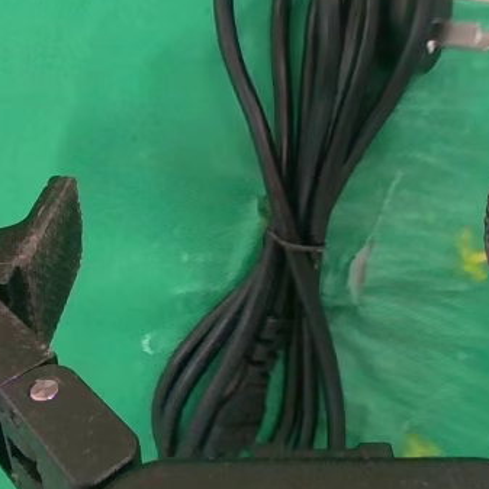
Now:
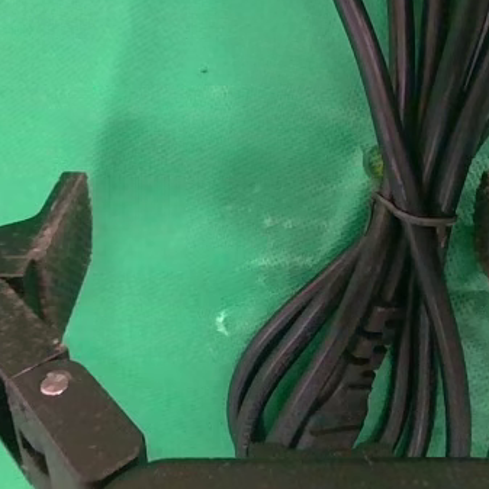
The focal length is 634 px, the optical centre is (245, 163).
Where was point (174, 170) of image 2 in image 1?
[109, 217]
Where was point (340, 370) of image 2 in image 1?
[241, 372]
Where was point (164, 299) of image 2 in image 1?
[99, 326]
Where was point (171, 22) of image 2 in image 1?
[108, 98]
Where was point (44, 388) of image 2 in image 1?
on the gripper
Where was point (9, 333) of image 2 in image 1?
on the gripper
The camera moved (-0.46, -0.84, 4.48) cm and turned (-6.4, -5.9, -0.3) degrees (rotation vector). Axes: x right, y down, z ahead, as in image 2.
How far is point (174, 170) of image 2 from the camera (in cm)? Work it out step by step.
Same point in image 1: (109, 217)
Lens distortion: small
Corrected for the turn = (109, 217) rotated by (6.4, 5.9, 0.3) degrees = (176, 145)
Disparity in y = 145 - 170 = -25 px
Pixels from centre = 145 - 163 = -18 px
Depth = (focal length * move down - pixels from centre * move ahead) / disparity = (634 * (-0.84) - (-18) * 4.48) / (-25) = (-532.56 - (-80.64)) / (-25) = -451.92 / (-25) = 18.1 cm
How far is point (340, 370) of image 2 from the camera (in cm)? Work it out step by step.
Same point in image 1: (241, 372)
Lens distortion: small
Corrected for the turn = (241, 372) rotated by (6.4, 5.9, 0.3) degrees = (305, 297)
Disparity in y = 297 - 370 = -73 px
Pixels from centre = 297 - 163 = 134 px
Depth = (focal length * move down - pixels from centre * move ahead) / disparity = (634 * (-0.84) - 134 * 4.48) / (-73) = (-532.56 - 600.32) / (-73) = -1132.88 / (-73) = 15.5 cm
